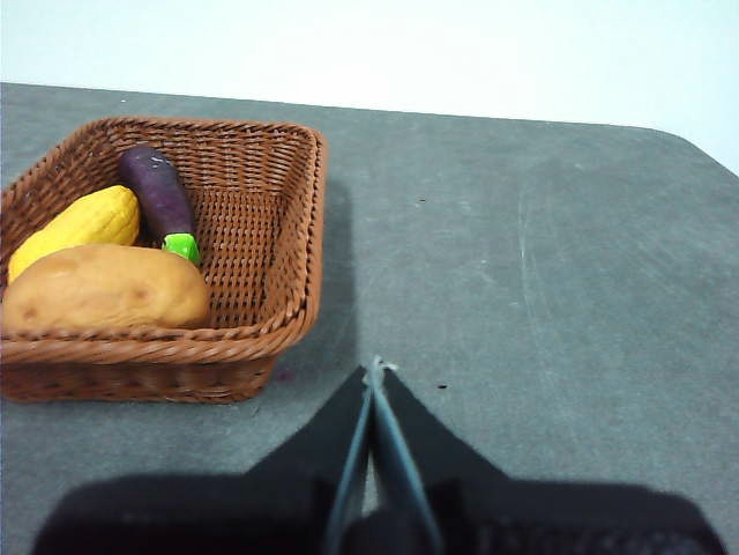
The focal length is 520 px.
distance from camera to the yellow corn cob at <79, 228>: 30 centimetres
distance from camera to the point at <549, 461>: 26 centimetres
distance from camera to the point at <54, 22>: 65 centimetres
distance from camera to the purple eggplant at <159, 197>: 35 centimetres
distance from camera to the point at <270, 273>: 35 centimetres
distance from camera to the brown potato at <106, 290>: 24 centimetres
